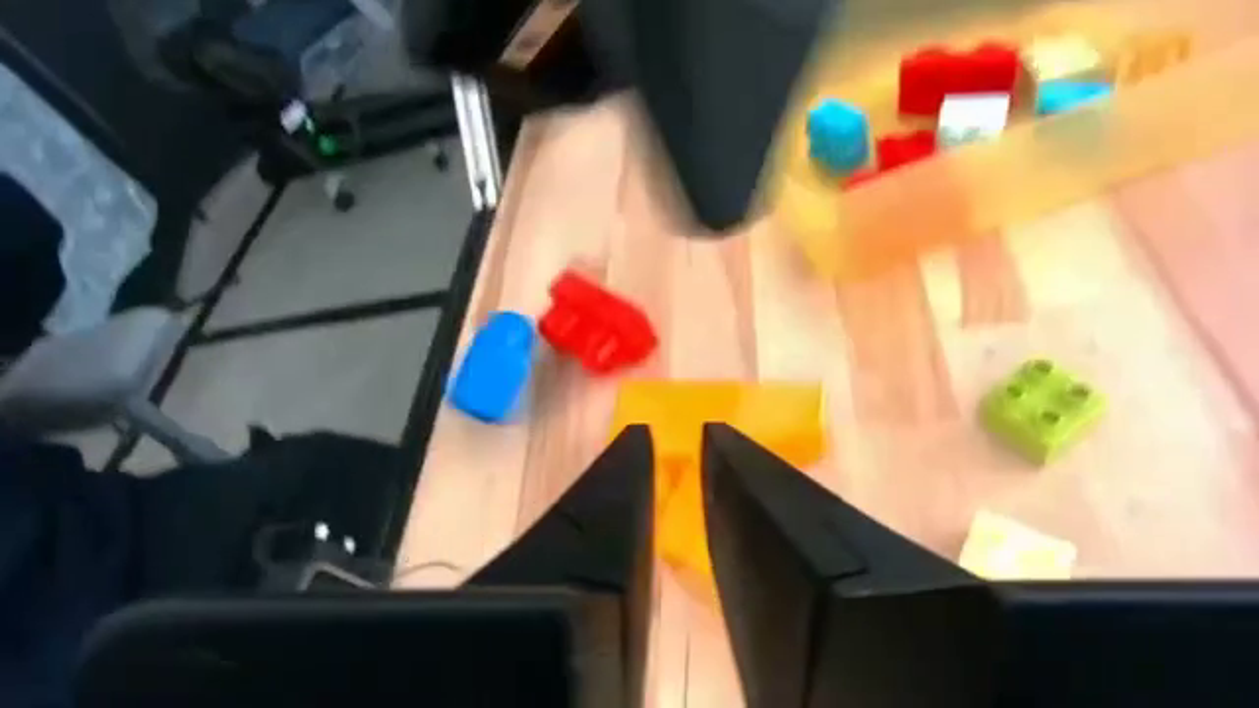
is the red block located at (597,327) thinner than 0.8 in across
No.
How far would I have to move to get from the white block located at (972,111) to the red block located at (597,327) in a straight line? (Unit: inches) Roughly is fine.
9
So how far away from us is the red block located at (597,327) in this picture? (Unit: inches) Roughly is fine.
14
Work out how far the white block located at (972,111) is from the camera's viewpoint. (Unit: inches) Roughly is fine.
14
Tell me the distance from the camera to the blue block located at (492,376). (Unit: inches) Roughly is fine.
14
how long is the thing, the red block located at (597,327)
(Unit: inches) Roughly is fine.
2
